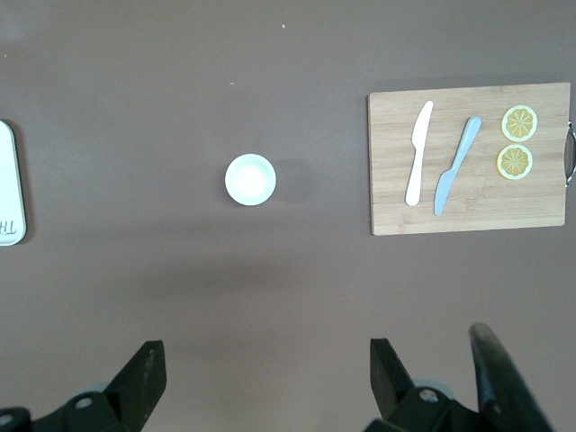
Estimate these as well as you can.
Prompt: In this photo, does point (90,322) lie less than 100 cm from the point the shot was taken from? Return JSON.
Response: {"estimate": true}

Prompt: Along the viewing direction, how far away is point (123,325) (cm)? Return JSON.
Response: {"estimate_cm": 63.3}

Prompt: What is the depth value of point (545,304) (cm)? Return JSON.
Response: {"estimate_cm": 61.6}

Prompt: Depth to point (229,108), please. Report lengths in cm. Return JSON.
Response: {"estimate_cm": 58.5}

Prompt: If I drew a straight line from point (334,211) to point (545,304), how long would it be (cm)? Return JSON.
Response: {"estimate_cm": 41.6}

Prompt: Depth estimate for point (500,48), please. Report lengths in cm. Return JSON.
Response: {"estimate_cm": 56.7}

Prompt: Next, the distance between point (500,48) and point (92,112). Report lengths in cm. Return JSON.
Response: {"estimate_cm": 69.1}

